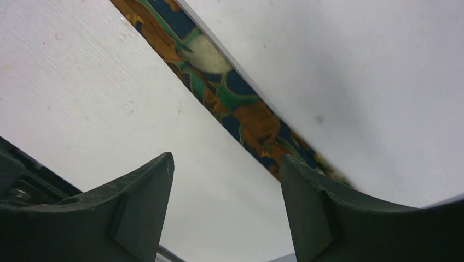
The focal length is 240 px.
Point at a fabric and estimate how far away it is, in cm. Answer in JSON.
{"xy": [183, 46], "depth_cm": 21.0}
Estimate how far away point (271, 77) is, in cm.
21.8
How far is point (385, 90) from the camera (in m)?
0.213
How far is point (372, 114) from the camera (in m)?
0.226
